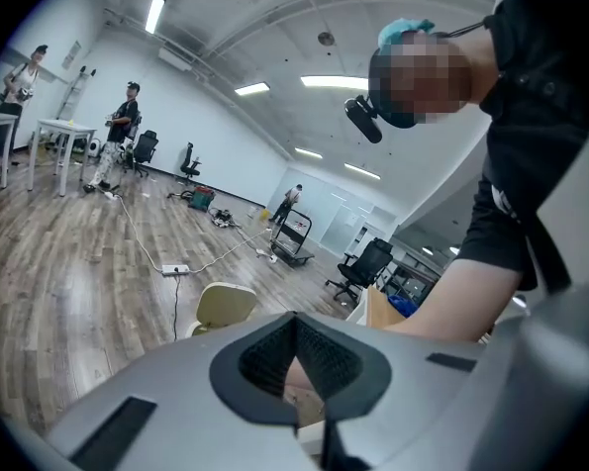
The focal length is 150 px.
Input: Tell me the distance from the camera to the surface at (x=362, y=165). Give it in meters.
Output: 5.5 m
Input: Locate any bin and estimate the distance from the camera (meters).
Output: (x=225, y=305), 0.5 m
